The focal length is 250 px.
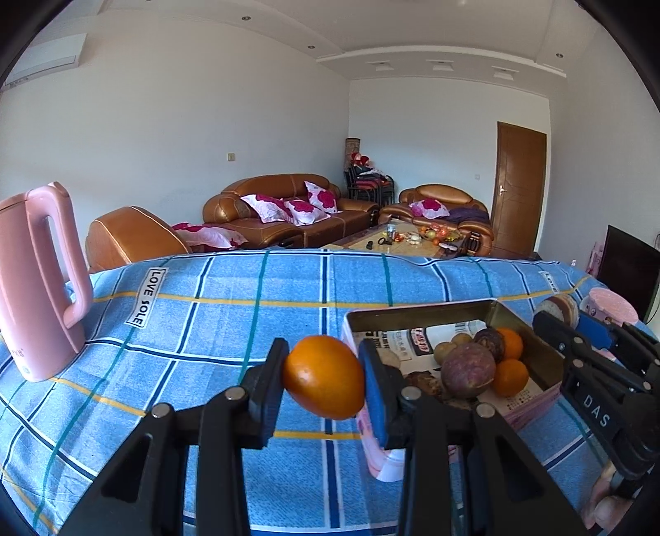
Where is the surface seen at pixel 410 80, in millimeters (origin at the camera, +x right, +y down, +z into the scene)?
(1512, -3484, 3115)

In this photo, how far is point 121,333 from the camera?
9.19 inches

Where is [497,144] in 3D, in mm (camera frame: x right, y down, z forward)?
(2794, -2203, 2850)

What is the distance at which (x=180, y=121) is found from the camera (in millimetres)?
1727

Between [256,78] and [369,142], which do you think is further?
[369,142]

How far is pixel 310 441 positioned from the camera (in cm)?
15.8

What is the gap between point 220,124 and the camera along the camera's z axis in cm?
209.4

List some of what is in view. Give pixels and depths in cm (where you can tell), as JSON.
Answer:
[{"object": "tin box", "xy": [532, 330]}, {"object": "cluttered coffee table", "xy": [408, 239], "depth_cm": 179.0}, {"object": "pink kettle", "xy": [37, 280]}, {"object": "purple passion fruit", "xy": [468, 369], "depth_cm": 17.0}]

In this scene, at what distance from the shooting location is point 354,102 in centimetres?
376.5

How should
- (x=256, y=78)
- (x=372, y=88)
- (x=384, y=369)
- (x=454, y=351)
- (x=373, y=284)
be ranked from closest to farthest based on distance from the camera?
(x=384, y=369)
(x=454, y=351)
(x=373, y=284)
(x=256, y=78)
(x=372, y=88)

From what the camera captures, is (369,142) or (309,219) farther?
(369,142)

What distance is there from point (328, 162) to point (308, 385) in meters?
4.189

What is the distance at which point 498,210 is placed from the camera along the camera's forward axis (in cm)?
326.4

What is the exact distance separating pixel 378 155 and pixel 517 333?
4.433 m

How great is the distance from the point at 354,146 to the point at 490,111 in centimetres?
254.2

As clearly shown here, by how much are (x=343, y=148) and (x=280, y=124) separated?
5.253ft

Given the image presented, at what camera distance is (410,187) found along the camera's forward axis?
387.1 centimetres

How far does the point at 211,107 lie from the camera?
1930mm
